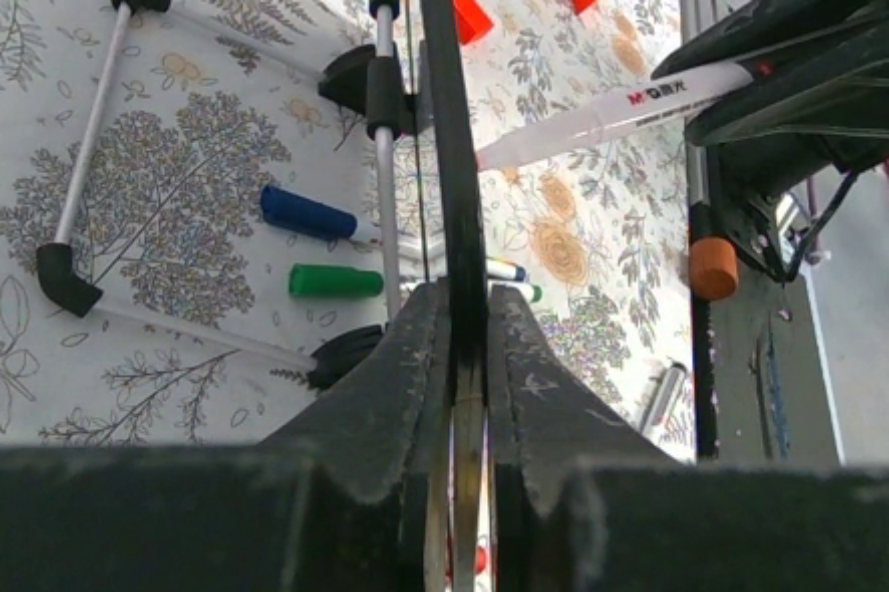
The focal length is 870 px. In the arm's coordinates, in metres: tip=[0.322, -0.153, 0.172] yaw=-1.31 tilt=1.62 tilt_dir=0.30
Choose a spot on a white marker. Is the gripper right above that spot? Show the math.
White marker: pixel (621, 111)
Spot straight below the gripper: (119, 572)
Gap right in the picture ≈ 0.030 m
Gap up in the picture ≈ 0.056 m
Picture right, in the arm's axes = (cos(yaw), sin(yaw)) = (cos(-1.31), sin(-1.31)) = (0.258, -0.966)
Picture up, in the arm's axes = (-sin(yaw), cos(yaw)) = (0.966, 0.258)
Move = gap right × picture right + gap up × picture up = 0.030 × (0.258, -0.966) + 0.056 × (0.966, 0.258) = (0.062, -0.015) m
Target = tip + move = (0.322, -0.153) + (0.062, -0.015) = (0.384, -0.168) m
Distance to move = √(0.062² + (-0.015)²) = 0.064 m
Lined up (within 0.02 m)? 0.064 ≥ 0.02, so no
